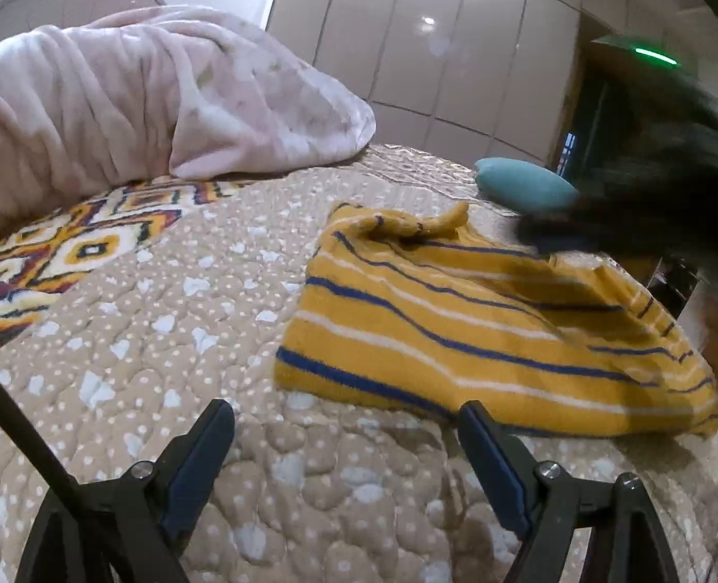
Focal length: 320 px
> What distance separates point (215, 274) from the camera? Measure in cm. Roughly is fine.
Approximately 19 cm.
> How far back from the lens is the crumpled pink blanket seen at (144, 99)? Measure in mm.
The depth is 289 mm.
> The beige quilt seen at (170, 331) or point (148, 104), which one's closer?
It looks like the beige quilt seen at (170, 331) is nearer.
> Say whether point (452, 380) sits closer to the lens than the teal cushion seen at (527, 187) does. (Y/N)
Y
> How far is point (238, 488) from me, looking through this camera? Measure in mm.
It's roughly 84 mm from the lens.
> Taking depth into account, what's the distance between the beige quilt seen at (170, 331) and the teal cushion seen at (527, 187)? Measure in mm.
857 mm or so.
